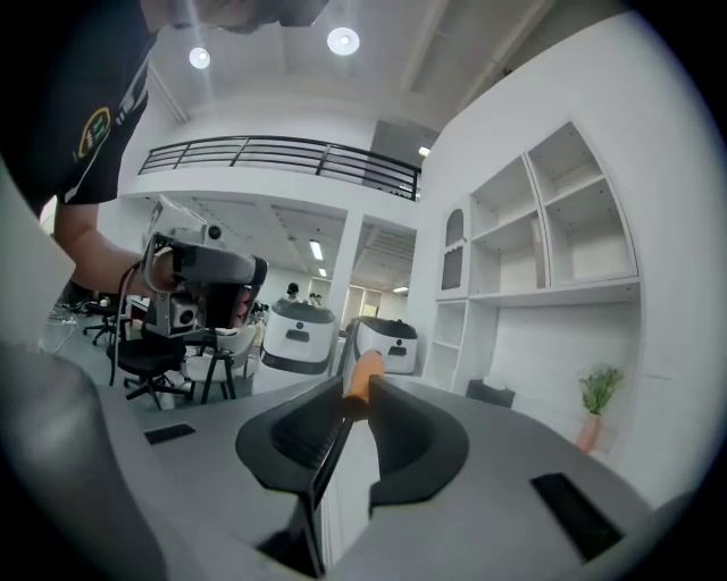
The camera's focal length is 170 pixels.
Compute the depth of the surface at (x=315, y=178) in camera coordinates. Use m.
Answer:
I'd estimate 2.021 metres.
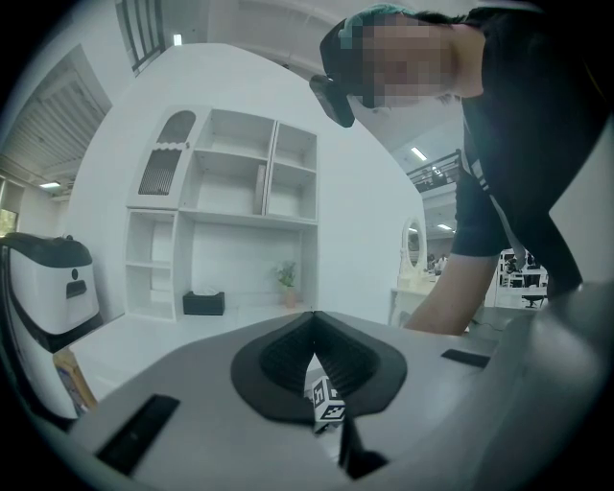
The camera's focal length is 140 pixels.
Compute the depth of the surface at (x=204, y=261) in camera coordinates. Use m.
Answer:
I'd estimate 0.747 metres.
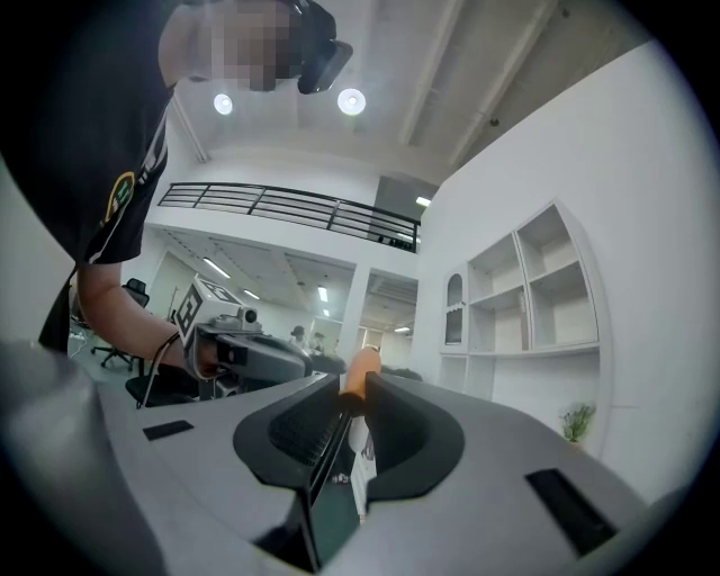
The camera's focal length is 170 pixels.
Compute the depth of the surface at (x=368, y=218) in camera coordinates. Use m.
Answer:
I'd estimate 2.916 metres.
